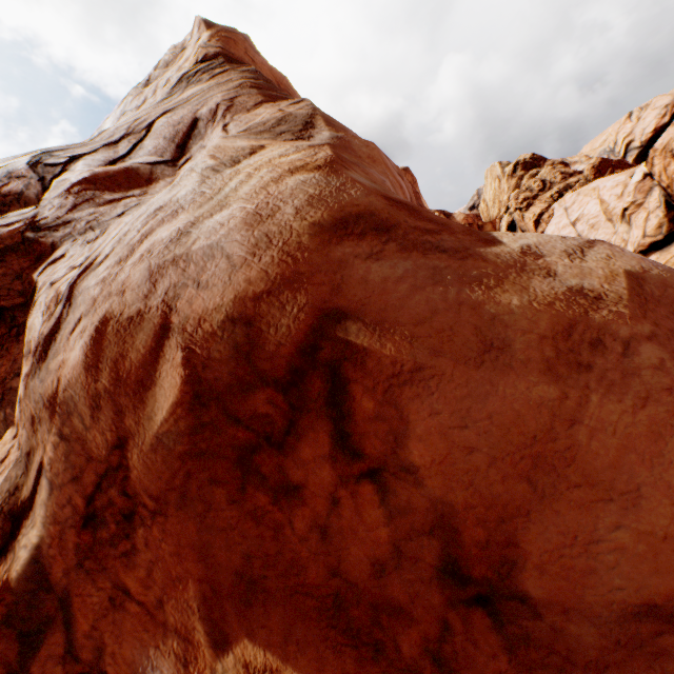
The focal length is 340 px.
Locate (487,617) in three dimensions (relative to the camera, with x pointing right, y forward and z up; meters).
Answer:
(1.38, 3.10, -2.58)

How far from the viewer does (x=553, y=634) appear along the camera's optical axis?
296cm

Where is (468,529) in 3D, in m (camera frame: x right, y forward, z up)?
(1.22, 3.13, -1.79)

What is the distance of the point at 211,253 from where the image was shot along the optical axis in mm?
3979

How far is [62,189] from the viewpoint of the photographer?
8.66 m

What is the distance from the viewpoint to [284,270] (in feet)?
11.8

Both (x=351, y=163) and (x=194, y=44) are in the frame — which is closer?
(x=351, y=163)

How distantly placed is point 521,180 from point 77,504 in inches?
2469

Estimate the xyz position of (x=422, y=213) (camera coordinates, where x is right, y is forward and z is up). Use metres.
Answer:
(1.12, 4.41, 1.62)

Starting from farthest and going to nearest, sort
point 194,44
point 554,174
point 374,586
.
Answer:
point 554,174
point 194,44
point 374,586

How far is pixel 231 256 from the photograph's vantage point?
384 centimetres

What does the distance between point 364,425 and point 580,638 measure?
8.39 ft

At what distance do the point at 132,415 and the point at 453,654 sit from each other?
4.34 metres

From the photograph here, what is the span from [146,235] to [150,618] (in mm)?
5213

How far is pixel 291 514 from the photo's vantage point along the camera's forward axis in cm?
353

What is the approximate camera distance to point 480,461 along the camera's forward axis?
303 centimetres

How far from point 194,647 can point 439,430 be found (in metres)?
3.97

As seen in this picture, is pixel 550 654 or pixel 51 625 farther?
pixel 51 625

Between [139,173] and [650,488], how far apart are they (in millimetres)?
11684

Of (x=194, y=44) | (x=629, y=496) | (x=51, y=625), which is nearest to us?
(x=629, y=496)

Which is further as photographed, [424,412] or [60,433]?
[60,433]

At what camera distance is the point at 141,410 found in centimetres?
423

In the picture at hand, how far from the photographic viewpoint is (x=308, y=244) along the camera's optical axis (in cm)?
365
